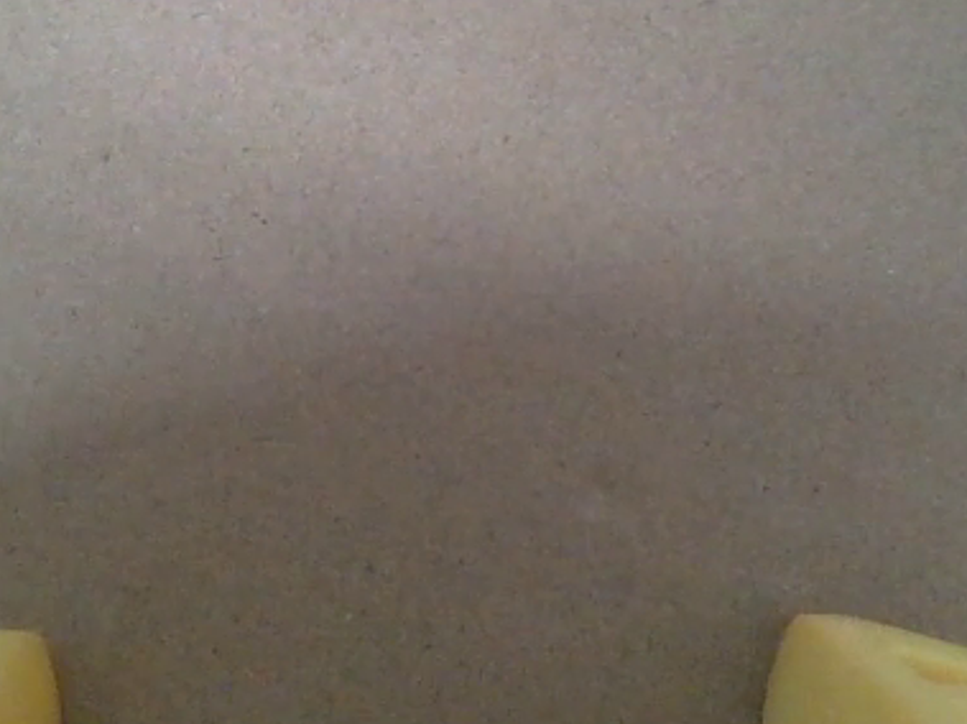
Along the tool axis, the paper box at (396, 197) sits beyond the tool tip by 0.026m.
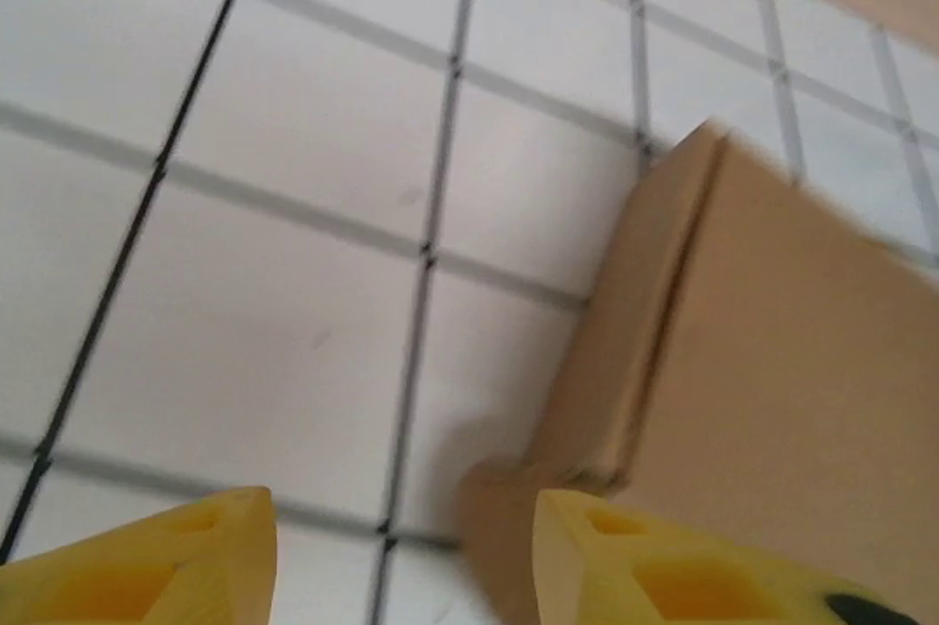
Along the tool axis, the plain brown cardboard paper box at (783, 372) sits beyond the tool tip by 0.117m.
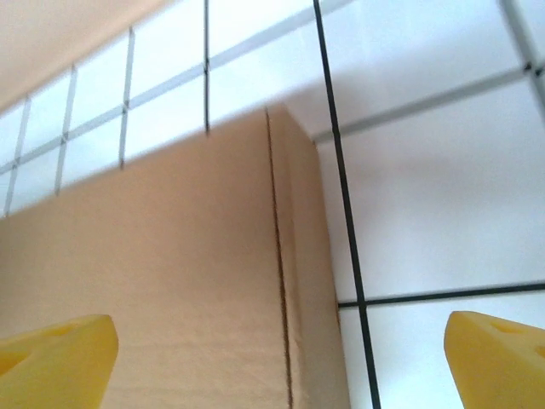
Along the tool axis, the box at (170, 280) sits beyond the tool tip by 0.070m.
